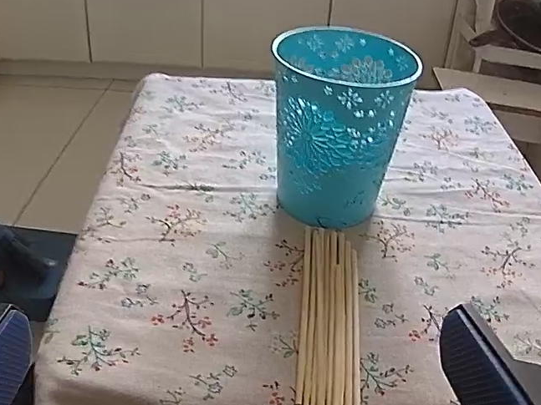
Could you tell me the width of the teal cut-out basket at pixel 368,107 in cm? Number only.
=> 11.0
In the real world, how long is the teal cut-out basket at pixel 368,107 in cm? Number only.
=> 19.9
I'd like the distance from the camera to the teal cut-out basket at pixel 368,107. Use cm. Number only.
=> 40.6
